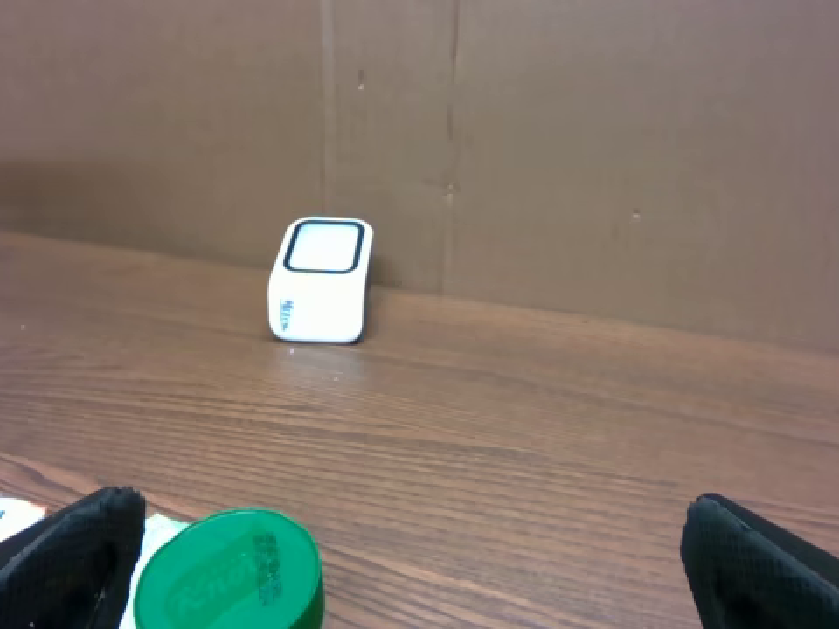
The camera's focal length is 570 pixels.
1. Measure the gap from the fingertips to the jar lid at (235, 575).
14.4 cm
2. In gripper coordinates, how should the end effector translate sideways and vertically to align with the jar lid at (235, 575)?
6.6 cm left, 10.3 cm down
